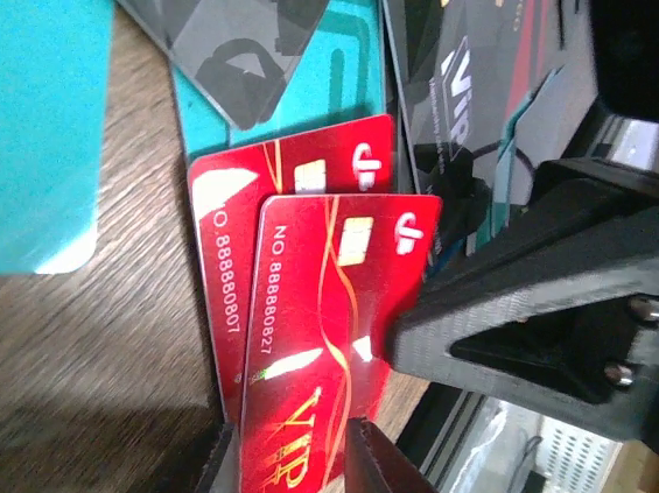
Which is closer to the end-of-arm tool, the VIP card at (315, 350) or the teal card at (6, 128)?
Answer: The VIP card
